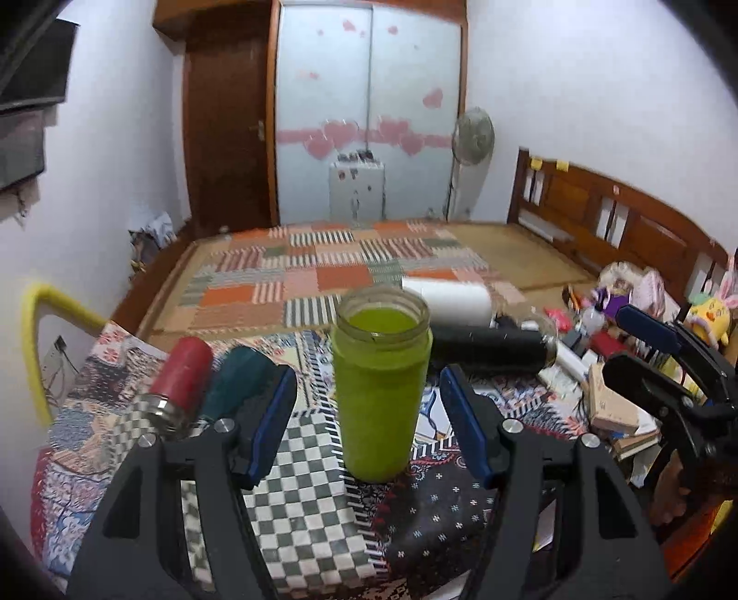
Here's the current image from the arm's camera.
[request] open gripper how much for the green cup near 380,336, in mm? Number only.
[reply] 56
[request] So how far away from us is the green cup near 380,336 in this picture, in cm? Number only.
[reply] 14.4
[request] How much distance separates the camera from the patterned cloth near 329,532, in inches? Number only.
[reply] 7.1
